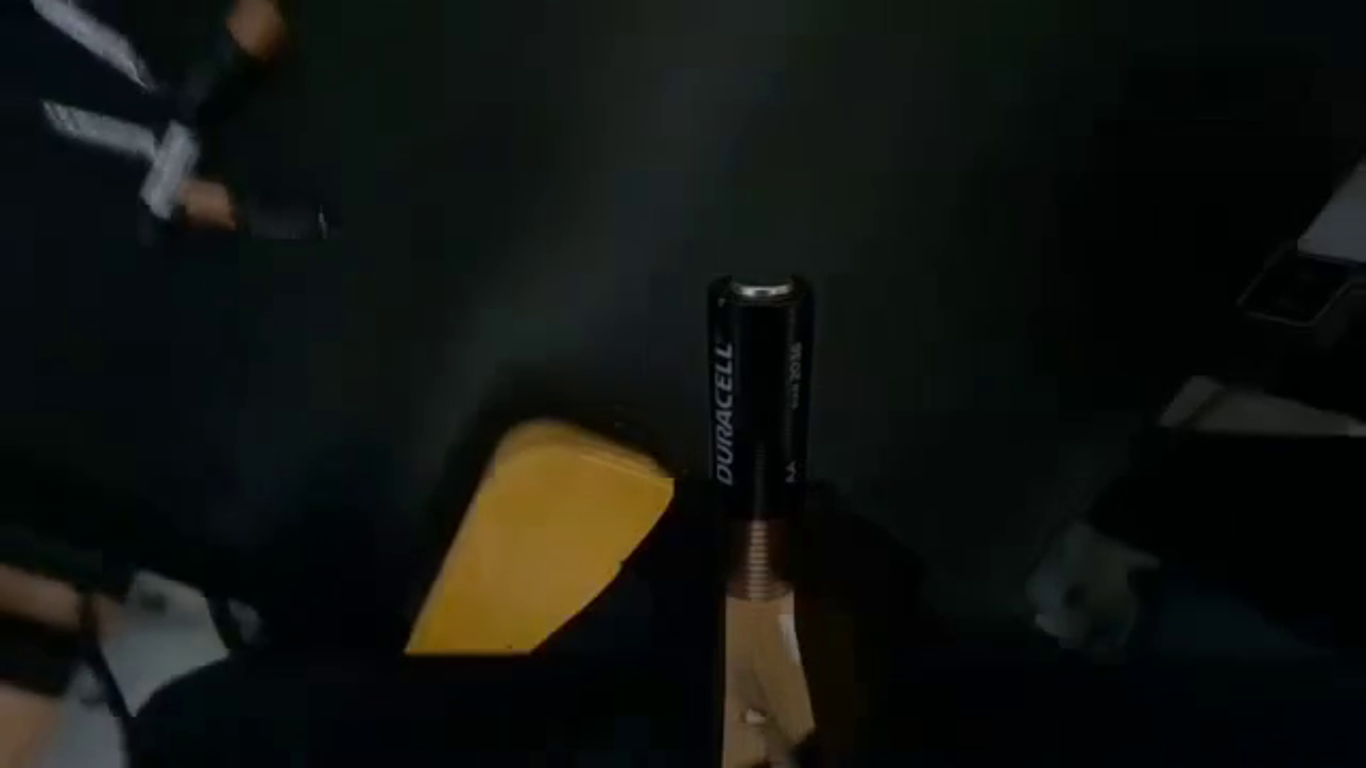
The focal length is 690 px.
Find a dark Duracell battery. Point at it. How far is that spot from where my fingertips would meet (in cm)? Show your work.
Where the fingertips would meet: at (751, 511), depth ≈ 11.0 cm
Dark Duracell battery: at (760, 310), depth ≈ 8.8 cm
Forward = object depth − fingertip depth = 8.8 − 11.0 = -2.2 cm
Right of the fingertips ≈ -0.1 cm
Down from the fingertips ≈ -2.9 cm
Total distance = √(forward² + right² + down²) = √((-2.2)² + (-0.1)² + (-2.9)²) = 3.6 cm
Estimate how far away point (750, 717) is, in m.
0.37
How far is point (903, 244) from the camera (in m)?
0.36
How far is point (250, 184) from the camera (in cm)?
27.1
